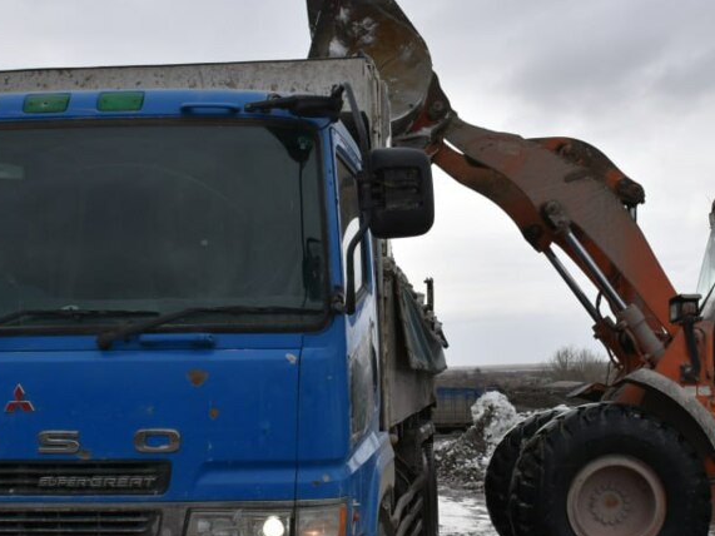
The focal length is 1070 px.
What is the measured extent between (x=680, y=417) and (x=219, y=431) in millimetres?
4769

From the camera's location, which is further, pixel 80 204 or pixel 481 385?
pixel 481 385

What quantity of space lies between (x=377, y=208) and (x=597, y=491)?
12.6 ft

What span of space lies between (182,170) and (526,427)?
17.3 ft

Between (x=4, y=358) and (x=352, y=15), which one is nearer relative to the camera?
(x=4, y=358)

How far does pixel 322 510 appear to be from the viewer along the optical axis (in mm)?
3673

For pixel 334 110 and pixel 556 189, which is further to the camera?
pixel 556 189

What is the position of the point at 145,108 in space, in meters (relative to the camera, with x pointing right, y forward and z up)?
(-0.80, 4.15, 0.61)

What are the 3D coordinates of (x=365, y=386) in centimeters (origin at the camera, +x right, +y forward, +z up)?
(3, 438, -49)

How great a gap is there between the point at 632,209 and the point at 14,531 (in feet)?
19.0

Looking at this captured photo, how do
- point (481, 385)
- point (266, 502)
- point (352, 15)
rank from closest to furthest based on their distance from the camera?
1. point (266, 502)
2. point (352, 15)
3. point (481, 385)

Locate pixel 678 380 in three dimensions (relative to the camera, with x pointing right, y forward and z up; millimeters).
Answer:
(2287, 7540, -799)

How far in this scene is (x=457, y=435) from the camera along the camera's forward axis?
21381 millimetres

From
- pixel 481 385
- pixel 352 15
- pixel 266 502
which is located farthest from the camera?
pixel 481 385

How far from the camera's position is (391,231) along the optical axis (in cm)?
419

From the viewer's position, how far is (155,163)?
412cm

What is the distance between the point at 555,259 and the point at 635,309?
754mm

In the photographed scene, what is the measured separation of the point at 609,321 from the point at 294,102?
4927 mm

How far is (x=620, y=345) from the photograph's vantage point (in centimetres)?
820

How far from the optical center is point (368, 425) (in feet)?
14.8

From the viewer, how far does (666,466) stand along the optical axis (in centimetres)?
702

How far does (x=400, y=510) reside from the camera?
5.73 m

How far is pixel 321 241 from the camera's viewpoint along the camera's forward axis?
3.99 metres
